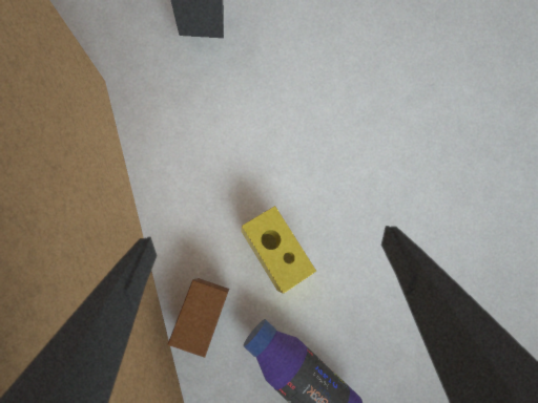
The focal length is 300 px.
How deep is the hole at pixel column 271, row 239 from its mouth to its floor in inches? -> 1.3
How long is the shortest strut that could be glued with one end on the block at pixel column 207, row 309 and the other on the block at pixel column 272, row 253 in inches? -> 1.5
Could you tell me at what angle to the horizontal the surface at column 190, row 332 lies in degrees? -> 0
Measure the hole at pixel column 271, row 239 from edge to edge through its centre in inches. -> 0.7
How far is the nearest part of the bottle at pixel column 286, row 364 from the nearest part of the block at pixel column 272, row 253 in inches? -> 1.1
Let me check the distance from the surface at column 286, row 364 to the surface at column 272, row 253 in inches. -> 3.6
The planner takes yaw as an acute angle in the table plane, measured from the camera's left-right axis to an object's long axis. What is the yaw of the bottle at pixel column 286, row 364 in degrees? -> 42
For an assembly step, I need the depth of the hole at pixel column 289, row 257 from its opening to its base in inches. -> 0.5
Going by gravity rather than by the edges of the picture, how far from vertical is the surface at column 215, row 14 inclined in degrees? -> 0
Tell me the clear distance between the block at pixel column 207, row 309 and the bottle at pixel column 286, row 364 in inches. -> 1.1
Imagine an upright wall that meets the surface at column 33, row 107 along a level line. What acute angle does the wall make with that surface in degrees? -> 0
